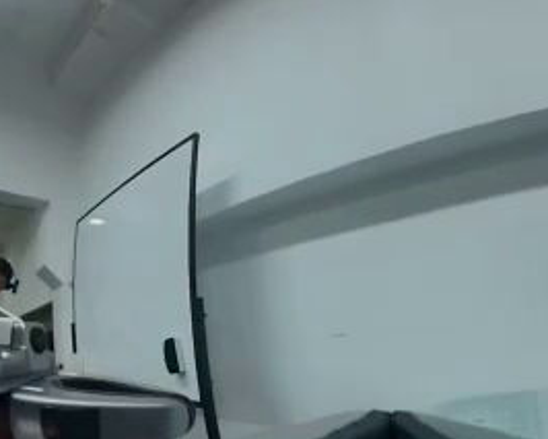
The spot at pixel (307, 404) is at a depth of 102 cm.
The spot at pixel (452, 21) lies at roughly 81 cm from the camera.
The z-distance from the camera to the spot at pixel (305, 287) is 113 cm.
